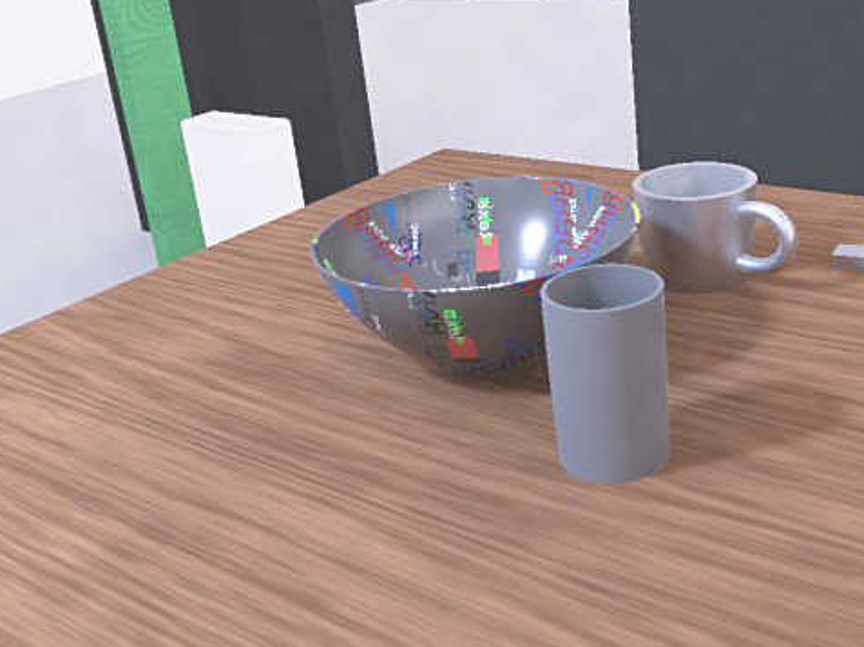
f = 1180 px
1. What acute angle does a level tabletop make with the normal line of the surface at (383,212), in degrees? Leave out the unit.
15
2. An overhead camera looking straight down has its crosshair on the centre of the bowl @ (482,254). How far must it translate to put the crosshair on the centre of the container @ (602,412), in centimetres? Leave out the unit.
13.4
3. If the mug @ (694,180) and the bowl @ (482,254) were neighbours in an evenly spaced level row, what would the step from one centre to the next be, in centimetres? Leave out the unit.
15.4
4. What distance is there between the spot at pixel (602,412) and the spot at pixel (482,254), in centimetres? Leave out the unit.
21.7
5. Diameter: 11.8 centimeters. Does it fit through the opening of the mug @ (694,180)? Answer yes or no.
No
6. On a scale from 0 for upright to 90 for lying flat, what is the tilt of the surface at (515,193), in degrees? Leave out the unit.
17
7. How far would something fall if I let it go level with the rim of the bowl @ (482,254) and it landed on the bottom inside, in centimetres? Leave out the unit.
6.7
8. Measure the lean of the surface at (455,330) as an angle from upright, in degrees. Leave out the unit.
31
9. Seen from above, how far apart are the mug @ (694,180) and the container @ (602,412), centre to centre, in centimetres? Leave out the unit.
21.8
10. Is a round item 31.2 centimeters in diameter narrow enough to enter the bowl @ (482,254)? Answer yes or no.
No
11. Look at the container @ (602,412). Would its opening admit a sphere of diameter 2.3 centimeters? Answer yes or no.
Yes
